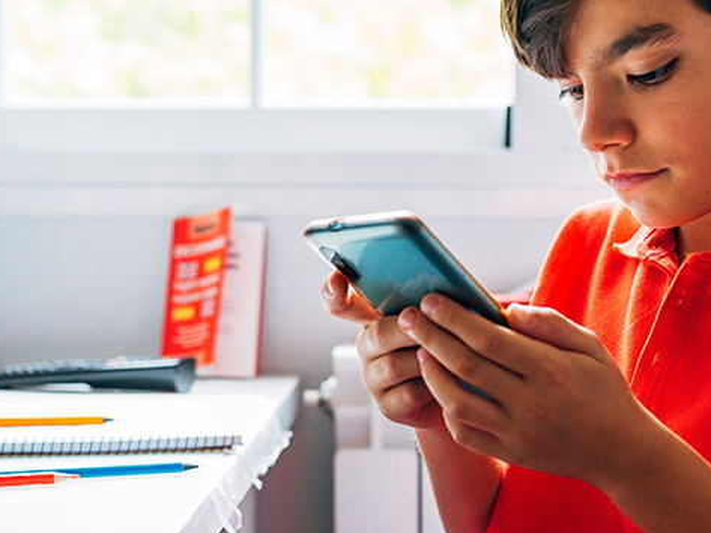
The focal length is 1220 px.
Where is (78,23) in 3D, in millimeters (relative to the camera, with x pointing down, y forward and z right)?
(-307, 1510, -349)

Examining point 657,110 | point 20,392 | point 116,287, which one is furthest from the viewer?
point 116,287

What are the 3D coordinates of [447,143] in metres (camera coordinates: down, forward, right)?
(-0.15, 1.48, 0.11)

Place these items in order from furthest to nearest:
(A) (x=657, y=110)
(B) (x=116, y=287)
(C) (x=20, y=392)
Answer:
(B) (x=116, y=287), (C) (x=20, y=392), (A) (x=657, y=110)

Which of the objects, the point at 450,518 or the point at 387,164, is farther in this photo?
the point at 387,164

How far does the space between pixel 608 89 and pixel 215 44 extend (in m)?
0.89

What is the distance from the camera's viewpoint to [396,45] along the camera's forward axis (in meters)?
1.50

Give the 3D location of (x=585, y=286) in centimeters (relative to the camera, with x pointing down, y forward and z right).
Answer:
(1, 86, 16)

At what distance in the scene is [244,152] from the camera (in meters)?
1.43

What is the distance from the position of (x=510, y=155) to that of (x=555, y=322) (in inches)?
32.2

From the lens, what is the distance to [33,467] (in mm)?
840

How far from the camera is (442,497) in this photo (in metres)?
0.81

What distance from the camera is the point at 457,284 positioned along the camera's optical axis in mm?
597

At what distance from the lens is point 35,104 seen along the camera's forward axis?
59.1 inches

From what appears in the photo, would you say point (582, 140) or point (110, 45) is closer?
point (582, 140)

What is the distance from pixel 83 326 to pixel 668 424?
34.4 inches

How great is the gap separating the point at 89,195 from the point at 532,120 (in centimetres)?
53

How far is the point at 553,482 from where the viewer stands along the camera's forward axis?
2.47 ft

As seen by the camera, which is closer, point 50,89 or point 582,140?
point 582,140

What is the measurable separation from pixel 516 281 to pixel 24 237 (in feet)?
1.90

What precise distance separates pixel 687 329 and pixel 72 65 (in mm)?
1001

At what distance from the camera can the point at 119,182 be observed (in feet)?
4.67

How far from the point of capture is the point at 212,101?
1.51 metres
